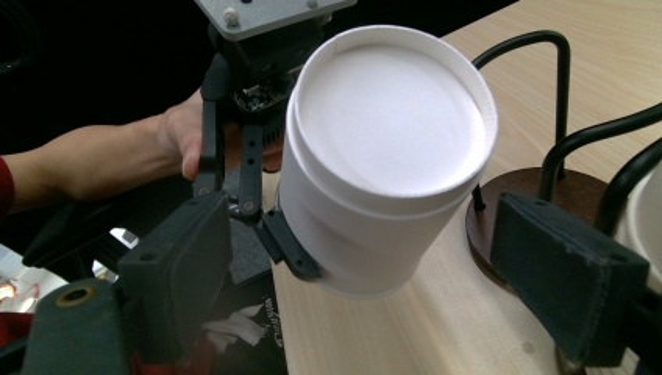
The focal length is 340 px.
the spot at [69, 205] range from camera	42.0 centimeters.
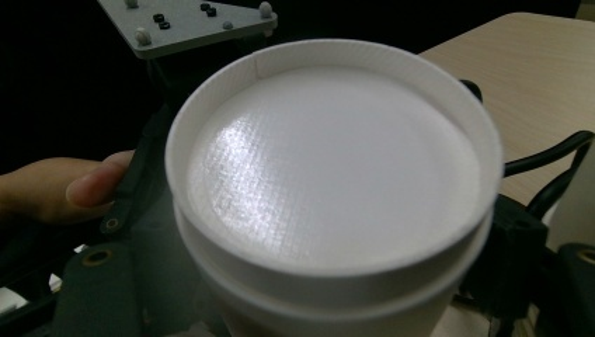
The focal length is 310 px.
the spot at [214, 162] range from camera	7.0 centimeters.
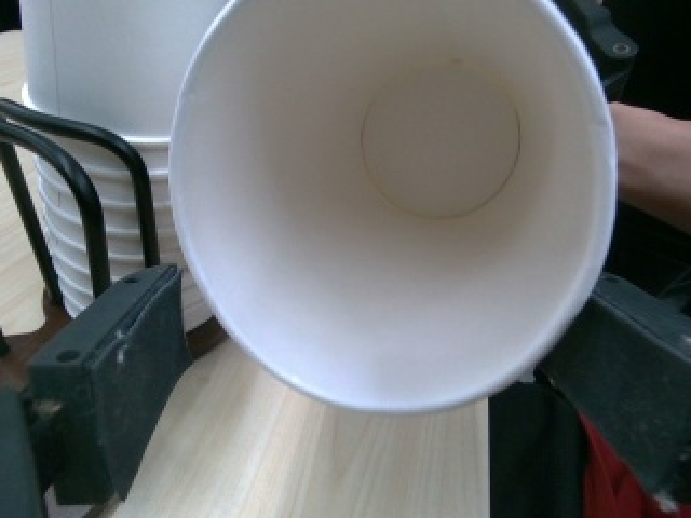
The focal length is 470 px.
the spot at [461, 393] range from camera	9.3 centimeters.
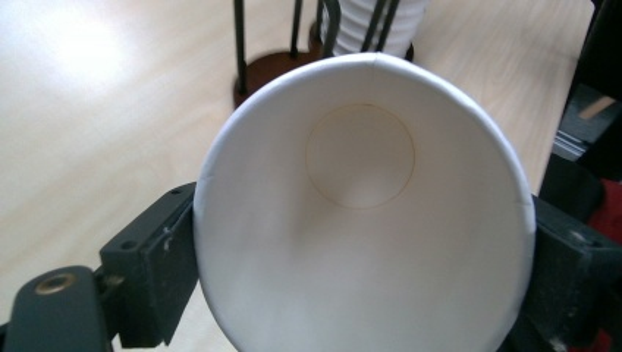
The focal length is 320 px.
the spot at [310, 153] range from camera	12.4 centimeters.
